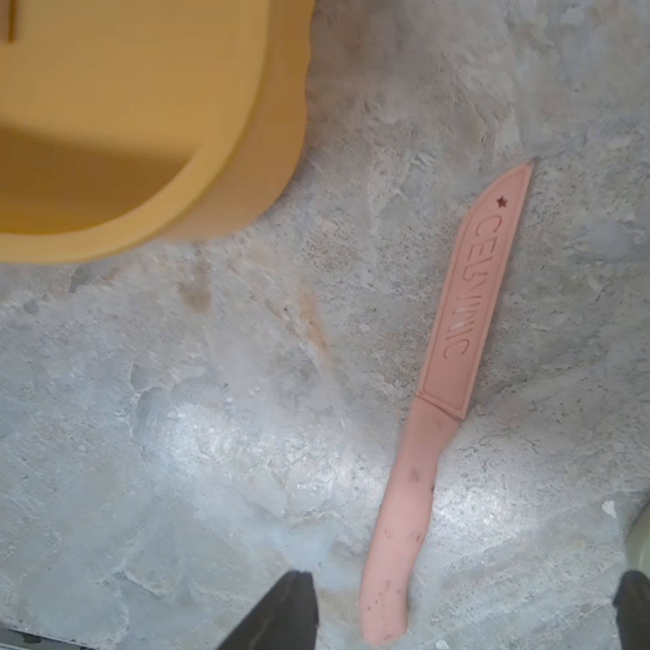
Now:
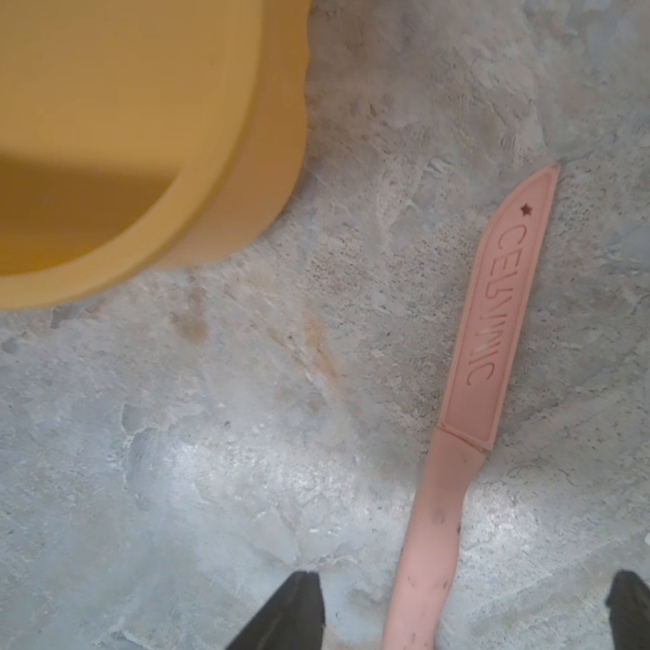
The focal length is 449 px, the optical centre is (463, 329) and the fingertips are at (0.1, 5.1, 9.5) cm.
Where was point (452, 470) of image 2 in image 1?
[428, 436]
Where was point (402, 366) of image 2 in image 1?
[386, 340]
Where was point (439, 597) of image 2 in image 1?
[412, 550]
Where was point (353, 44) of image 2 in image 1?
[350, 46]
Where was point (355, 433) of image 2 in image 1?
[342, 399]
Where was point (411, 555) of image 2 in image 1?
[388, 511]
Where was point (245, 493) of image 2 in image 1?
[240, 449]
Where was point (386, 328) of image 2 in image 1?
[373, 304]
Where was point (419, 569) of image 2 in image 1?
[395, 523]
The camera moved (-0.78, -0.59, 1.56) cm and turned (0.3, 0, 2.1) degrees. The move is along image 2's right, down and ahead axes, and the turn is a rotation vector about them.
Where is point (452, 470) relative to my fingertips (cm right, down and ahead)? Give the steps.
Same point in image 1: (428, 436)
Lens distortion: small
Without the rotation = (428, 436) rotated by (-0.3, 0, -2.1) degrees = (432, 440)
Shift in y = 440 − 470 = -30 px
Pixels from centre = 440 − 329 = 111 px
Depth = (focal length × move down − pixels from centre × move ahead) ÷ shift = (449 × (-0.59) − 111 × 1.56) ÷ (-30) = (-264.91 − 173.16) ÷ (-30) = -438.07 ÷ (-30) = 14.6 cm
Right of the camera ≈ -0.4 cm
Down from the camera ≈ 4.3 cm
Offset = (right, down, depth) − fingertips = (-0.4, 4.3, 14.6) − (0.1, 5.1, 9.5) = (-0.5, -0.8, 5.1) cm
Is that point where the fingertips would close? no
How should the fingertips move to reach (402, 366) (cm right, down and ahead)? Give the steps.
Same point in image 1: (386, 340)
Lens distortion: small, but non-square pixels can throw off triangulation
Depth ≈ 15.1 cm
Right of the camera = (x − centre x) × depth ÷ focal length = (402 − 463) × 15.1 ÷ 449 = -2.1 cm
Down from the camera = (y − centre y) × depth ÷ focal length = (366 − 329) × 15.1 ÷ 449 = 1.2 cm
Offset = (right, down, depth) − fingertips = (-2.1, 1.2, 15.1) − (0.1, 5.1, 9.5) = (-2.2, -3.9, 5.6) cm
Is that point where the fingertips would close? no
